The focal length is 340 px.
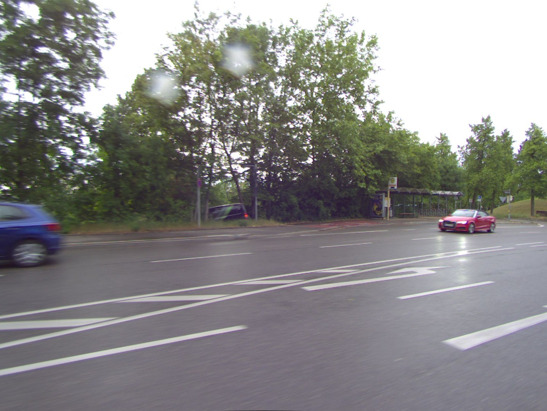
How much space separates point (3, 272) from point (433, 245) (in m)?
13.1

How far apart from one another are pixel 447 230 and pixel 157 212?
16.2 m

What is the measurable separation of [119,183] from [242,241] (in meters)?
6.72

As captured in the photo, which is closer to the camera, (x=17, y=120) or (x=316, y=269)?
(x=316, y=269)

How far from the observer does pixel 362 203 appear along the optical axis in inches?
1226

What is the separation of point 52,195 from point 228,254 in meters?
8.49

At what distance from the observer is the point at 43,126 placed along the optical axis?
42.5 ft

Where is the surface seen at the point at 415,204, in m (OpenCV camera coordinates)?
(15.73, -0.07, 37.86)

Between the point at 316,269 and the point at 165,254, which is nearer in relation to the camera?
the point at 316,269

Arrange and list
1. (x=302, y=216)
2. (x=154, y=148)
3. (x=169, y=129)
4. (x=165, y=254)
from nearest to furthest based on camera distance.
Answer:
1. (x=165, y=254)
2. (x=154, y=148)
3. (x=169, y=129)
4. (x=302, y=216)

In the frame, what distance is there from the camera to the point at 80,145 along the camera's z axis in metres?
14.6

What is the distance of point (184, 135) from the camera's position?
16.6m

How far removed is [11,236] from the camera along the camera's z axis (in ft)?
23.4

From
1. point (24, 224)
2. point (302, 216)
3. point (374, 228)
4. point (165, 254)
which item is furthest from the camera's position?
point (302, 216)

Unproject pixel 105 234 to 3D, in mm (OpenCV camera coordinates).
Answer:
(-6423, 1060, 12695)

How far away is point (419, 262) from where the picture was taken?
29.4ft

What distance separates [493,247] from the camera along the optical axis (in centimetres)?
1275

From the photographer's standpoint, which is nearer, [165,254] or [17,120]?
[165,254]

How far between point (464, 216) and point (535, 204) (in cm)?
5324

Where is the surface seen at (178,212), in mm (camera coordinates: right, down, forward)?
(-4973, 349, 17454)

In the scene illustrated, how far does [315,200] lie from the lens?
1030 inches

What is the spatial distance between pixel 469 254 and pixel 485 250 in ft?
5.24

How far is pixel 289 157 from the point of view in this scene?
26043 mm
